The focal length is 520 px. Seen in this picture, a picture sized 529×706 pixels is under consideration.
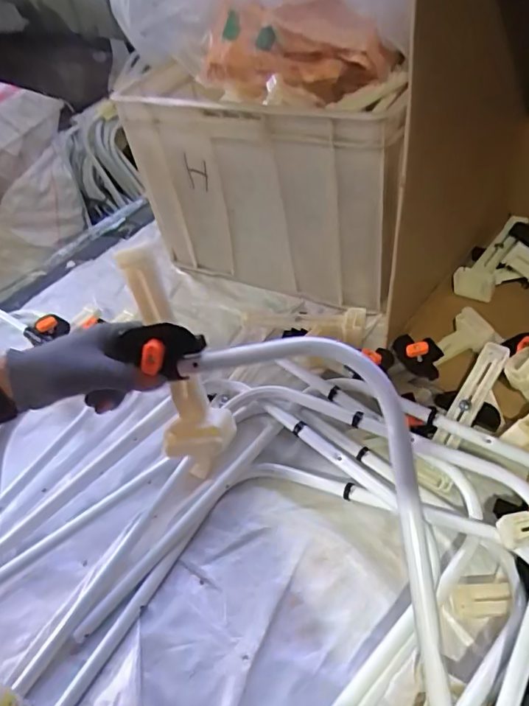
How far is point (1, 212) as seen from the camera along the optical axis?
1483 millimetres

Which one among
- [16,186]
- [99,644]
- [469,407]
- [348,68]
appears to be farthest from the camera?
[16,186]

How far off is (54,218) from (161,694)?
4.321ft

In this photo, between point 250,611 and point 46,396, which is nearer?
point 46,396

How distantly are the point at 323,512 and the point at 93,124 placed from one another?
1324 millimetres

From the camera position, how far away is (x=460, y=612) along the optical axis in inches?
20.60

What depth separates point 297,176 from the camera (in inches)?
30.67

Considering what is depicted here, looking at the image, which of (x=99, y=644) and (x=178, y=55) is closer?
(x=99, y=644)

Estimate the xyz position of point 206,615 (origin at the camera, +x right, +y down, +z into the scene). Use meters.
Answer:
(-0.064, 0.290, 0.575)

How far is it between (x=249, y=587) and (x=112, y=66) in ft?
5.50

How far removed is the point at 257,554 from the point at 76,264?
0.78 m

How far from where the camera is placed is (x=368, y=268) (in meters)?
0.85

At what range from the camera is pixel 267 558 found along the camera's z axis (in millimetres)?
616

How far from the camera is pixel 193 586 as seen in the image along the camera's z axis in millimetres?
601

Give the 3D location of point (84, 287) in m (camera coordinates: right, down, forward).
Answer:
(-0.378, -0.138, 1.093)

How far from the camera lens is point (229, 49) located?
75.9 cm

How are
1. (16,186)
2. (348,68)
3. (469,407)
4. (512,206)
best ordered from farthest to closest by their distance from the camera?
1. (16,186)
2. (512,206)
3. (348,68)
4. (469,407)

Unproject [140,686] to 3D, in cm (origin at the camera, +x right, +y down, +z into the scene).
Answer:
(-12.5, 33.5, 52.3)

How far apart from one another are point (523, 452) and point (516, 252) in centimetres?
38.7

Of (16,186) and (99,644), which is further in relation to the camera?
(16,186)

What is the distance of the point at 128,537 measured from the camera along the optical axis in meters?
0.62

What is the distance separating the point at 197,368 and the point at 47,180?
1289 mm

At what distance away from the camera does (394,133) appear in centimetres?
72.3
